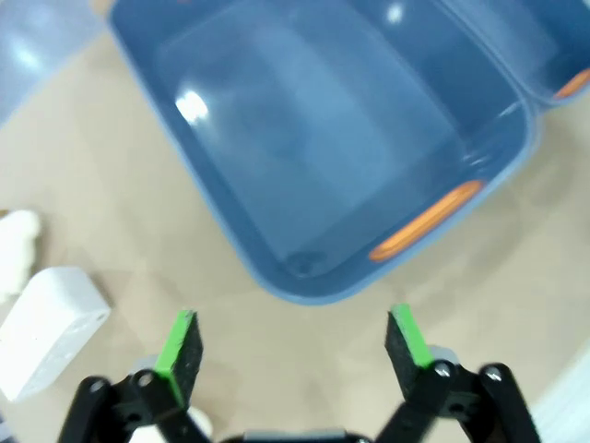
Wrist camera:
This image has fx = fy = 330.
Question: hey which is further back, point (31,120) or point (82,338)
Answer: point (31,120)

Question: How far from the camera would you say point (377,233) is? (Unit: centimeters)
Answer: 25.9

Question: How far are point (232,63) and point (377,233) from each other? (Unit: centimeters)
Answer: 19.8

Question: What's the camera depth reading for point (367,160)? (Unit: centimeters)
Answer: 26.5

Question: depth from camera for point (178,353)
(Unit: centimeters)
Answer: 10.8

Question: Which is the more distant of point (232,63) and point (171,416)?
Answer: point (232,63)

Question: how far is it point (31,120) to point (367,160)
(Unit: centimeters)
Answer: 36.9

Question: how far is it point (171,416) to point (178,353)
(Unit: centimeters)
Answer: 3.2

